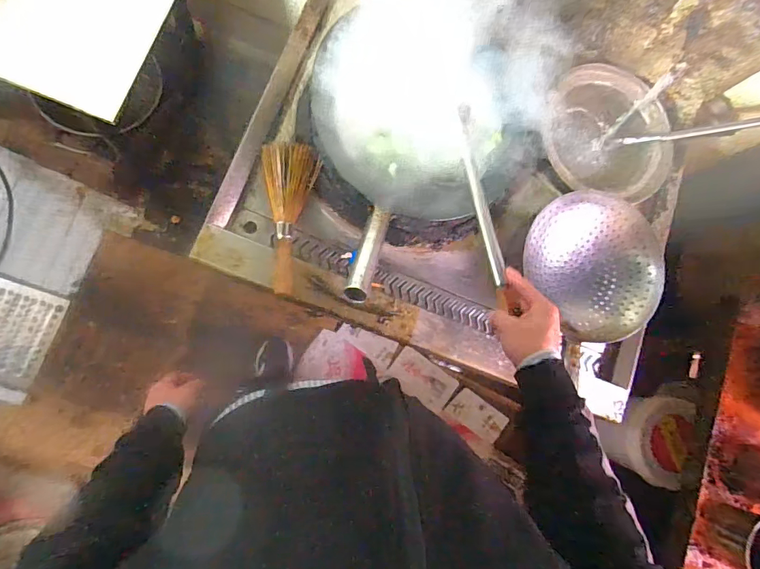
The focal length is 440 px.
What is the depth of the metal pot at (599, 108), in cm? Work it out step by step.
Edges: (607, 64), (607, 194)
Real span ≈ 27.2 cm
Apparent span = 194 - 64 = 130 px
Distance = focal length · real span / apparent span = 440 · 27.2 / 130 = 92.1 cm
